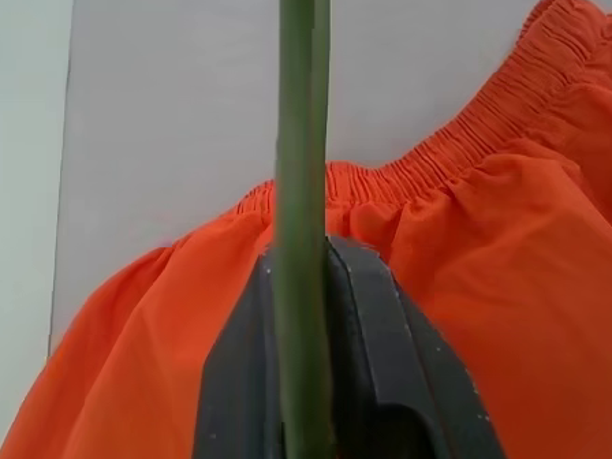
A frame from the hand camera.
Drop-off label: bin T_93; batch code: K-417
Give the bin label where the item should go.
T_93
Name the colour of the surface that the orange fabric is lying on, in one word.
Grey
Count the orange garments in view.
There is one orange garment.
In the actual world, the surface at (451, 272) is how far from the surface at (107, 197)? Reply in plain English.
approx 19.2 centimetres
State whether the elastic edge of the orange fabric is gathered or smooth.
Gathered
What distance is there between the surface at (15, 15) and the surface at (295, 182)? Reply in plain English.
Just about 41.0 centimetres.
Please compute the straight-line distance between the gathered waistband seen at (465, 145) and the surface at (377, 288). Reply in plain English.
Estimated: 16.4 centimetres.
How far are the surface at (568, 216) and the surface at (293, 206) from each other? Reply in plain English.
It's about 13.7 centimetres.
